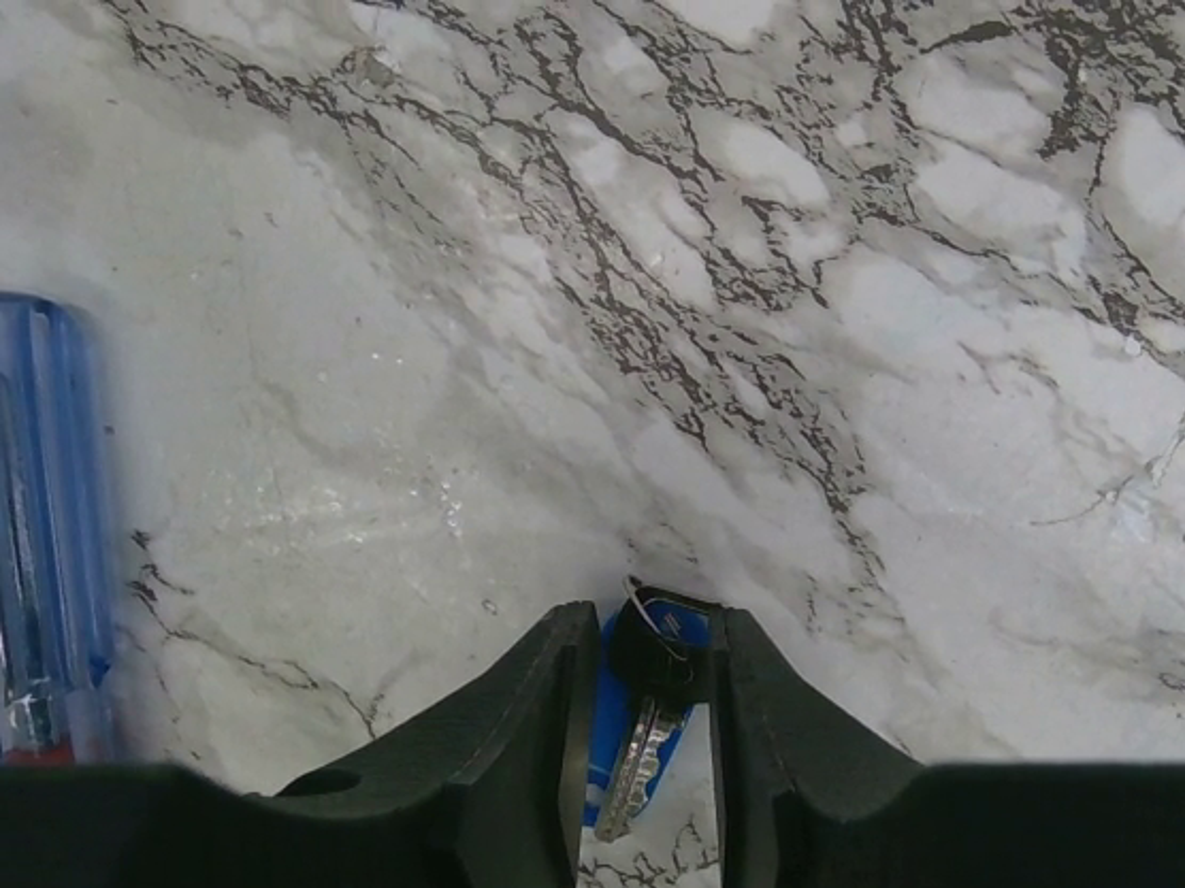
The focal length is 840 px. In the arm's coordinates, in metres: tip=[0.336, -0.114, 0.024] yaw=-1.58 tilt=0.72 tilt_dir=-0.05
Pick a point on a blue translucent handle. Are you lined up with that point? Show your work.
Blue translucent handle: at (54, 499)
Spot straight below the gripper: (651, 620)
Gap right in the image ≈ -0.101 m
Gap up in the image ≈ 0.024 m
Image right, in the arm's axes = (cos(yaw), sin(yaw)) = (cos(-1.58), sin(-1.58)) = (-0.009, -1.000)
Image up, in the arm's axes = (-sin(yaw), cos(yaw)) = (1.000, -0.009)
Move = gap right · image right + gap up · image up = -0.101 · (-0.009, -1.000) + 0.024 · (1.000, -0.009) = (0.025, 0.101) m
New position = tip + move = (0.336, -0.114) + (0.025, 0.101) = (0.361, -0.013) m
Length of the move = √(0.025² + 0.101²) = 0.104 m
Lined up (within 0.02 m)? 0.104 ≥ 0.02, so no
